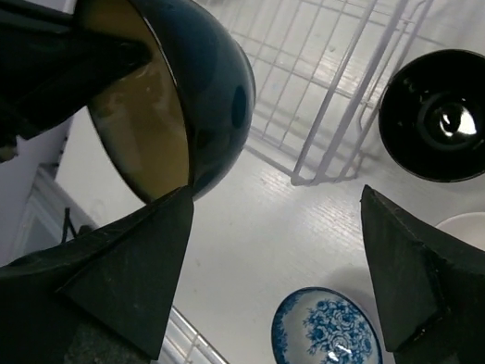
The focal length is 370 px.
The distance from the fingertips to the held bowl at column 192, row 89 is two inches.
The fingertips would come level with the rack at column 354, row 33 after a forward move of eleven inches.
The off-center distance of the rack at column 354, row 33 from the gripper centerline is three inches to the right.
